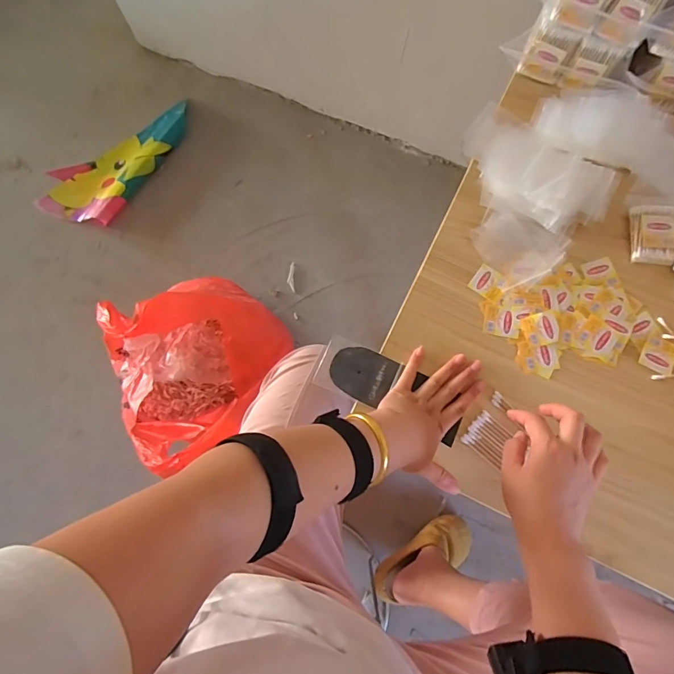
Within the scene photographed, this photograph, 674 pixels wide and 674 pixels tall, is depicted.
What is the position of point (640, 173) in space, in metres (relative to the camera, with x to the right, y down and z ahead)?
(0.393, -0.211, 0.535)

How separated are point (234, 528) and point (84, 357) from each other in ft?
3.23

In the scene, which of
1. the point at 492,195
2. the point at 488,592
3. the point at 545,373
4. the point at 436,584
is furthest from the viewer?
the point at 436,584

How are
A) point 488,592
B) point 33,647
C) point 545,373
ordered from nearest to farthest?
point 33,647, point 545,373, point 488,592

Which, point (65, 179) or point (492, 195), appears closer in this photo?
point (492, 195)

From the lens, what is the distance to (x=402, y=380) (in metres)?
0.48

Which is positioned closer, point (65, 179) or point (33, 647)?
point (33, 647)

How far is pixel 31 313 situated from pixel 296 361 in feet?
2.76

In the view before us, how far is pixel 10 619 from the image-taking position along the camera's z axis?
0.15m

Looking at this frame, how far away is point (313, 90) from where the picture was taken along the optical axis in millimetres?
1125

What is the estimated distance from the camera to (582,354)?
499mm

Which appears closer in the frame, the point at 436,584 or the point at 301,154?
the point at 436,584

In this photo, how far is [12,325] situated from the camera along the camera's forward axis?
103.2 cm

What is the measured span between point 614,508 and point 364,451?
0.33 m

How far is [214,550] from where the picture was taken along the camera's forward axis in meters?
0.23

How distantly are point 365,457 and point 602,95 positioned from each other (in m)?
0.55

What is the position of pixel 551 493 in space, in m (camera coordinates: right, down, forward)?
(0.193, 0.141, 0.372)

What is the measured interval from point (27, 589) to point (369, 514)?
823 mm

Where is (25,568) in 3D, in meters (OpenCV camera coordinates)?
(-0.128, 0.095, 0.171)

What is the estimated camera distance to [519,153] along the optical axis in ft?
1.77

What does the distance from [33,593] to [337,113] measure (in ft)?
3.98

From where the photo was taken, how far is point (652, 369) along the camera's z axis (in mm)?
492

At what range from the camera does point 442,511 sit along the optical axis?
940 mm
